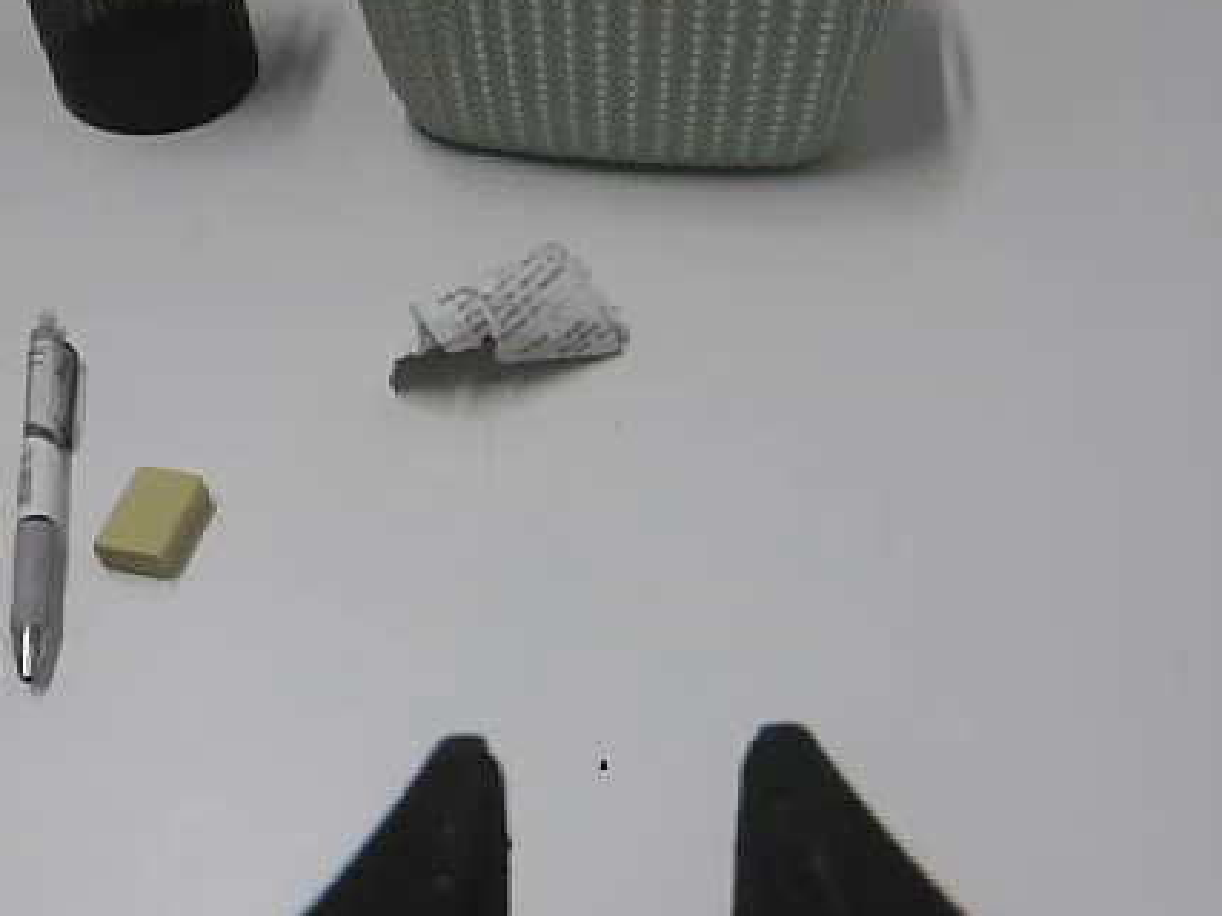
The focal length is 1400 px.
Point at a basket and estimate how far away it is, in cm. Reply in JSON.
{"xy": [585, 38], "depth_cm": 46.0}
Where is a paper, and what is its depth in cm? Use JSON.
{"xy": [539, 304], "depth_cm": 44.2}
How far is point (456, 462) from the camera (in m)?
0.426
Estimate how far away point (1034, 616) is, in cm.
39.5
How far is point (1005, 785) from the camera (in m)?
0.363
